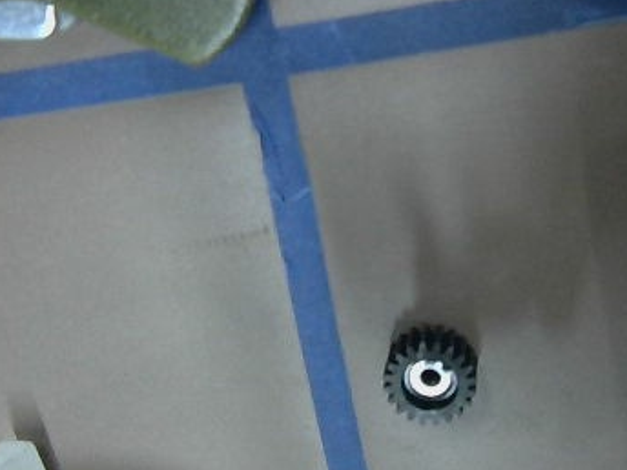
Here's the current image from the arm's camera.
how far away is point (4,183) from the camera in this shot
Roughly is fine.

21 centimeters.

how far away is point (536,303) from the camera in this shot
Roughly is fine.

19 centimeters.

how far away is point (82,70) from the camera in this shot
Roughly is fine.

20 centimeters.

